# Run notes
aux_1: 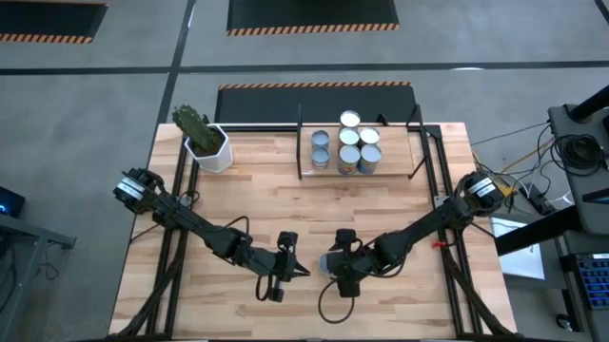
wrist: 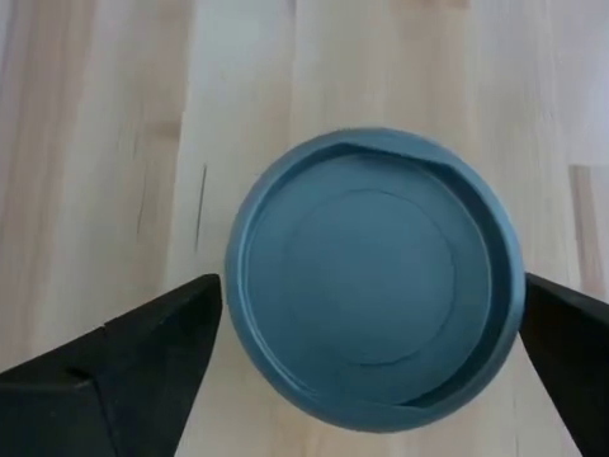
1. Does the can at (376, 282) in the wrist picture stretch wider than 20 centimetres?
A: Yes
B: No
B
